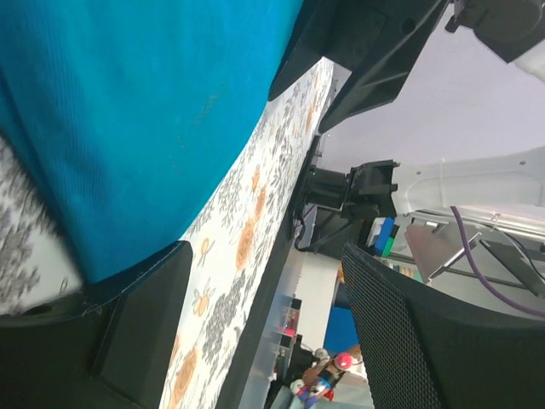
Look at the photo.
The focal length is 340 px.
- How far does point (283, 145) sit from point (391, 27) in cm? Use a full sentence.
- The segment joining point (391, 27) and point (283, 145) has a length of 16 centimetres.
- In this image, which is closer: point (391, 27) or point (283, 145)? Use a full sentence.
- Looking at point (391, 27) and point (283, 145), the camera sits closer to point (391, 27).
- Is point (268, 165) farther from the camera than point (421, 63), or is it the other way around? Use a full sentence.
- For point (268, 165) versus point (421, 63), the deeper object is point (421, 63).
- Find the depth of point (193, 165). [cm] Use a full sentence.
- The photo places point (193, 165) at a depth of 15 centimetres.
